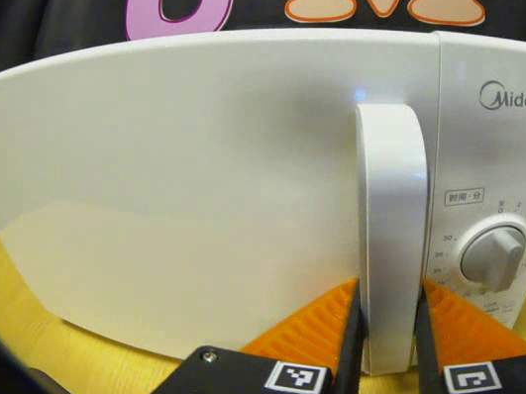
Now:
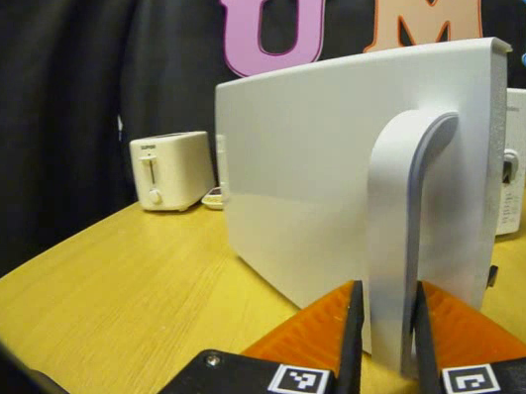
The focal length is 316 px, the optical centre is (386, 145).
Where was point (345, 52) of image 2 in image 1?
[259, 14]
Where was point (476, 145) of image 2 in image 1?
moved
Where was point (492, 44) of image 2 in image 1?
moved
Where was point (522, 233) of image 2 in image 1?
hidden
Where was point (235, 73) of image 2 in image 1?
hidden
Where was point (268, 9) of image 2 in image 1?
out of view
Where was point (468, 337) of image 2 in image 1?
on the gripper
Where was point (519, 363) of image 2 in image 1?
on the gripper
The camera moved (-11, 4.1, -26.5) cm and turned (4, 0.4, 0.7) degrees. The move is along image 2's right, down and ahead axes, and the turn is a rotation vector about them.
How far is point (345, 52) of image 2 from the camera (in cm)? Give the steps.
Match in image 1: (259, 14)
Lens distortion: too large to triangulate
Depth by eye ≈ 73.5 cm
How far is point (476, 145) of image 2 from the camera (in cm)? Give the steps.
Match in image 1: it moved, so can't triangulate
Depth by eye ≈ 12.1 cm
